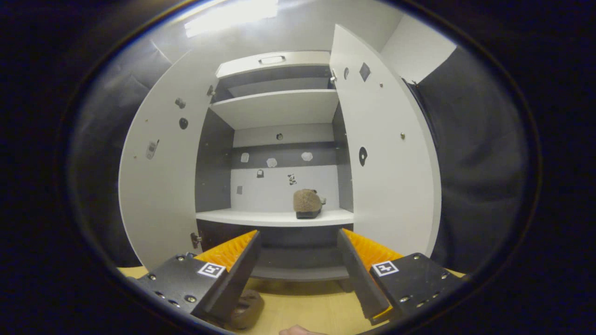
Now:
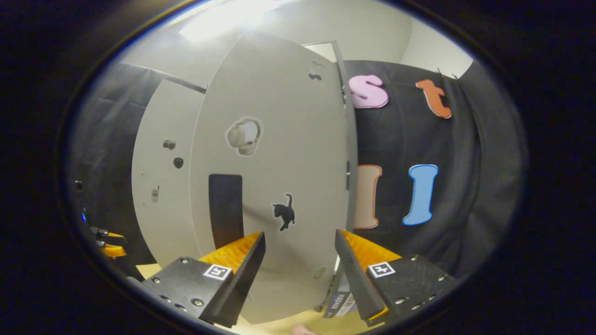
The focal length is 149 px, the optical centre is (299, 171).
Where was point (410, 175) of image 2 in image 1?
hidden
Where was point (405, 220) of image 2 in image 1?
hidden
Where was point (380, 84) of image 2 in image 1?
hidden
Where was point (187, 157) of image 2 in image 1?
[196, 122]
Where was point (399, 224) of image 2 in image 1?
hidden
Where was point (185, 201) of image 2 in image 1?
[180, 168]
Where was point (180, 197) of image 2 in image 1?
[177, 161]
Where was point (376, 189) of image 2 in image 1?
hidden
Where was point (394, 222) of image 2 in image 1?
hidden
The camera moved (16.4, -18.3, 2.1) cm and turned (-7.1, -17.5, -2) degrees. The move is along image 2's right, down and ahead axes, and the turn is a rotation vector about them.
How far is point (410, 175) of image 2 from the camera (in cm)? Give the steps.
Match in image 1: hidden, so can't triangulate
Depth ~ 49.3 cm
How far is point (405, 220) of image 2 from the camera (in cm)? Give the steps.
Match in image 1: hidden, so can't triangulate
Depth ~ 50.4 cm
